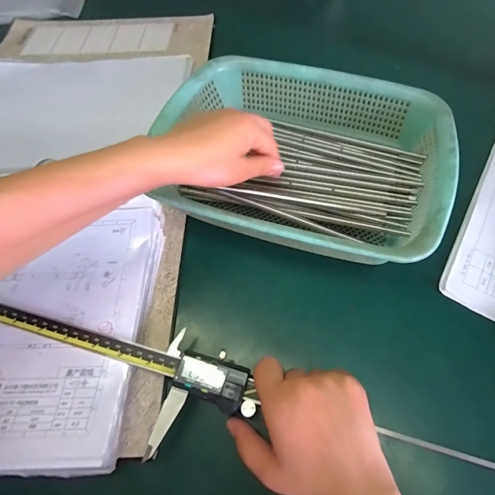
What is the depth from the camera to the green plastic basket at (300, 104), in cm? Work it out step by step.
Opposite edges: (151, 126), (458, 186)
Actual span parallel to the image plane ≈ 34.8 cm
Span in the image = √((458 - 151)² + (186 - 126)²) = 313 px
Focal length ≈ 340 px
Depth = focal length × actual span / span in the image = 340 × 34.8 / 313 = 37.8 cm
